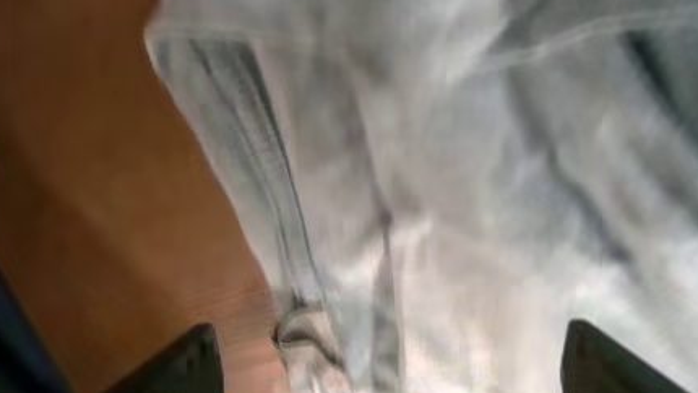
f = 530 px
keeping the gripper still, which horizontal direction in the frame should the cloth @ (541, 82) go to line up with it? Answer in JSON.
=> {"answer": "left"}
Quick one: down or up in the image to get the gripper clear of the cloth @ (541, 82)? Answer in JSON.
=> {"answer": "down"}
